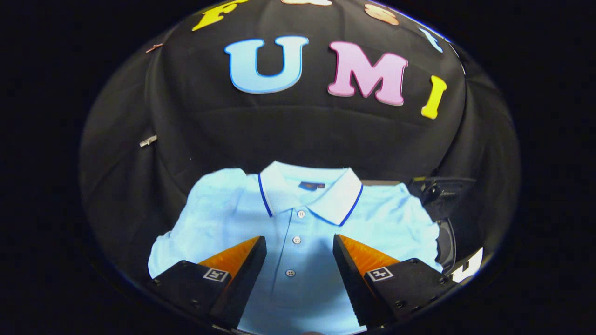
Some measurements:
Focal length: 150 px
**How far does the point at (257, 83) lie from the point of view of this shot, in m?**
0.497 m

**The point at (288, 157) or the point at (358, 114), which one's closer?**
the point at (358, 114)

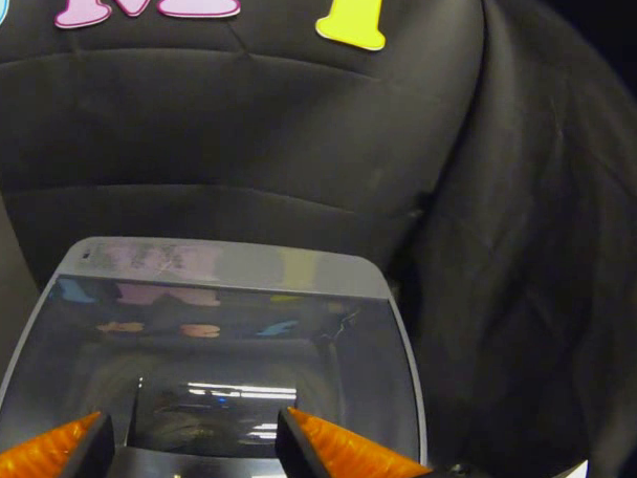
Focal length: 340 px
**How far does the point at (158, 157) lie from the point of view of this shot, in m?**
0.680 m

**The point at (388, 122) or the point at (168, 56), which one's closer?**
the point at (168, 56)

